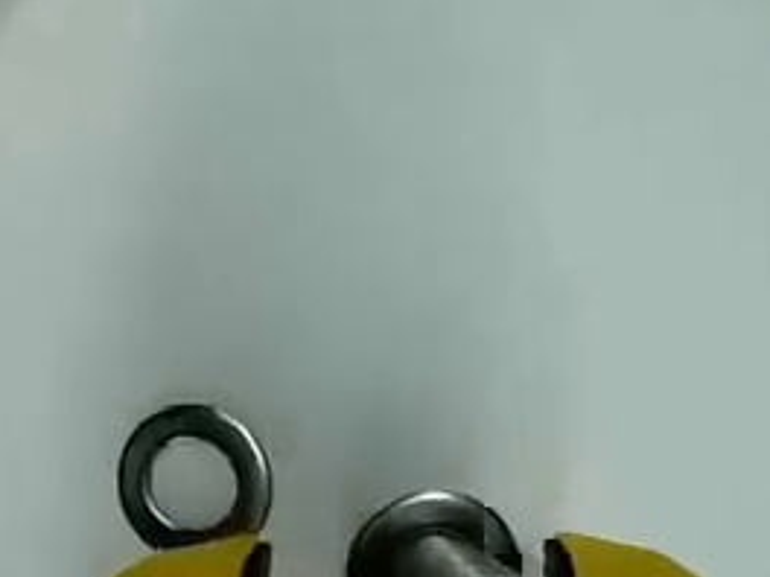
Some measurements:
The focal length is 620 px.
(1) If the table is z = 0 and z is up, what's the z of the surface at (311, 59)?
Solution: about 0.0 centimeters
